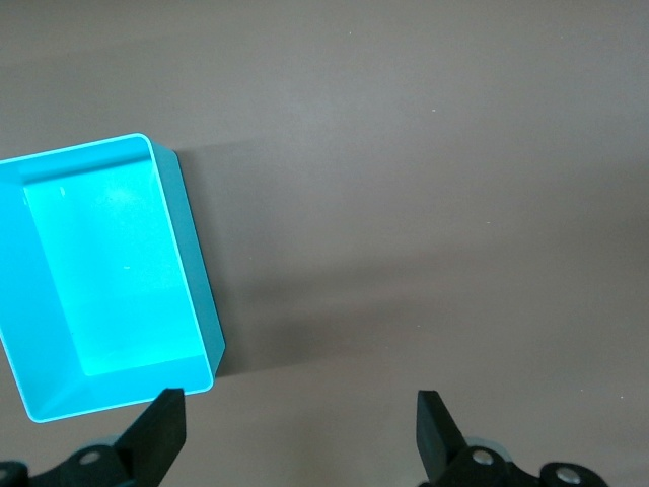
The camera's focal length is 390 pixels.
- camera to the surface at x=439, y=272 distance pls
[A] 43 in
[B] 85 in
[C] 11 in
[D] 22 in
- D
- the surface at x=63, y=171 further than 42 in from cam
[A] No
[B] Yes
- A
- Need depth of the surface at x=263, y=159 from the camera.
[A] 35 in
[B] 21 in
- B
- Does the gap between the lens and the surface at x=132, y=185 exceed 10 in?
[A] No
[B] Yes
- B
